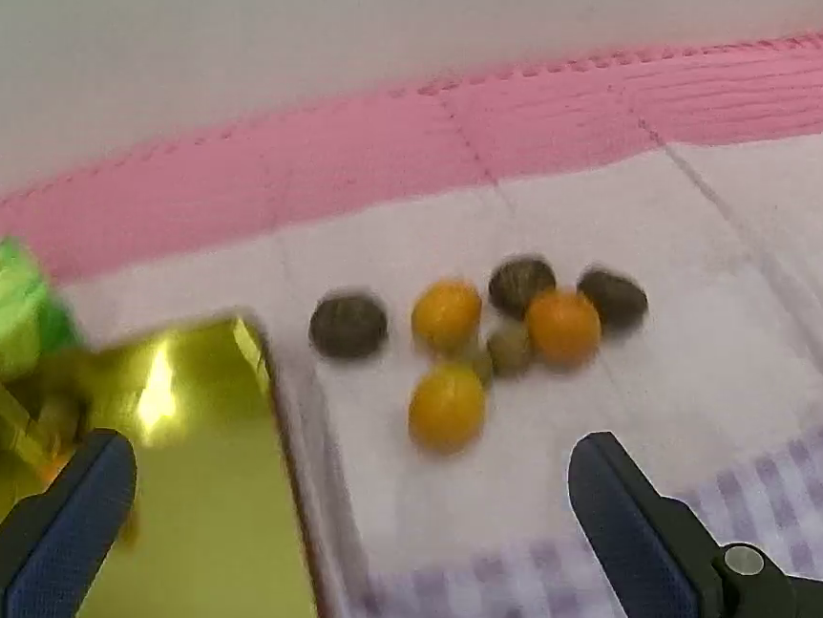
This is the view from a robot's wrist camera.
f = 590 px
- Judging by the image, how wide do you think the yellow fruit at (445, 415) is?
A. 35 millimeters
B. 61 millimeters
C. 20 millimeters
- A. 35 millimeters
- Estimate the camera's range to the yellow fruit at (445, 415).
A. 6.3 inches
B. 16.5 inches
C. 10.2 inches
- C. 10.2 inches
